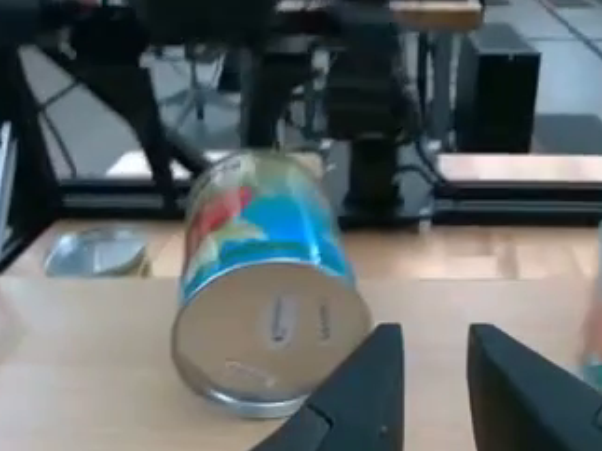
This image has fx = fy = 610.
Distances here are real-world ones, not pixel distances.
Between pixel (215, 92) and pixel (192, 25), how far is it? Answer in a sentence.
In the real scene, pixel (192, 25) and pixel (215, 92) are separated by 3179 millimetres, point to point.
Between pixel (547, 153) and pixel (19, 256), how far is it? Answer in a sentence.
In the real scene, pixel (19, 256) and pixel (547, 153) are separated by 2677 millimetres, point to point.
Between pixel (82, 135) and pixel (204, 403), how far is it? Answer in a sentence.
In the real scene, pixel (204, 403) and pixel (82, 135) are separated by 3039 millimetres, point to point.
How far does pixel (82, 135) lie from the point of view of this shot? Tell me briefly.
Looking through the camera, pixel (82, 135) is about 3073 millimetres away.
